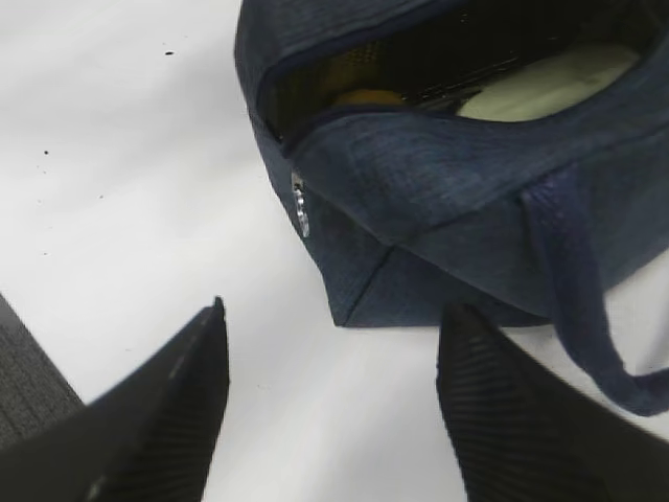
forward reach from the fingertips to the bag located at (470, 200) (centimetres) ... 3.0
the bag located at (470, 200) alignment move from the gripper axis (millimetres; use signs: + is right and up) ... (+38, +23)
